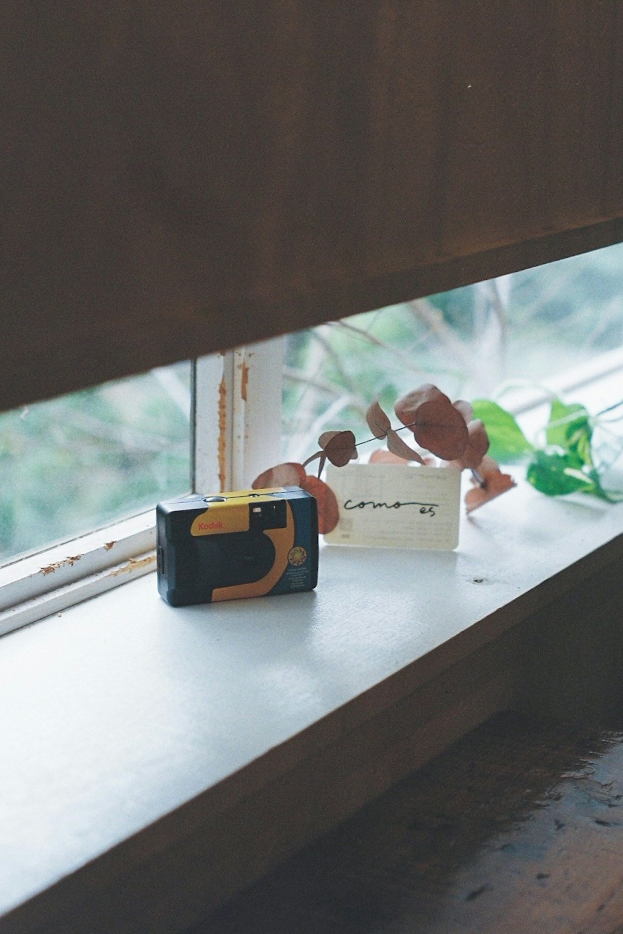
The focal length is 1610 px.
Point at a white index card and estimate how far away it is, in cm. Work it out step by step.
Location: (396, 505)
Endpoints: (337, 501), (459, 510)
Size in the image = √((459 − 337)² + (510 − 501)²) = 122 px
Physical size ≈ 9.1 cm
Distance from the camera = focal length × physical size / size in the image = 1610 × 9.1 / 122 = 120.1 cm
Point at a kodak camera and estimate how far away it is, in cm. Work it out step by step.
Location: (236, 544)
Endpoints: (158, 558), (317, 533)
Size in the image = √((317 − 158)² + (558 − 533)²) = 161 px
Physical size ≈ 10.8 cm
Distance from the camera = focal length × physical size / size in the image = 1610 × 10.8 / 161 = 108.0 cm
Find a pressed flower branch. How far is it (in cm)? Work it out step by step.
Location: (429, 435)
Endpoints: (255, 480), (487, 435)
Size in the image = √((487 − 255)² + (480 − 435)²) = 236 px
Physical size ≈ 17.5 cm
Distance from the camera = focal length × physical size / size in the image = 1610 × 17.5 / 236 = 119.4 cm
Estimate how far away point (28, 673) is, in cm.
100.3
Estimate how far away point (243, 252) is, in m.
0.792
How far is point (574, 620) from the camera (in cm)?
127.7
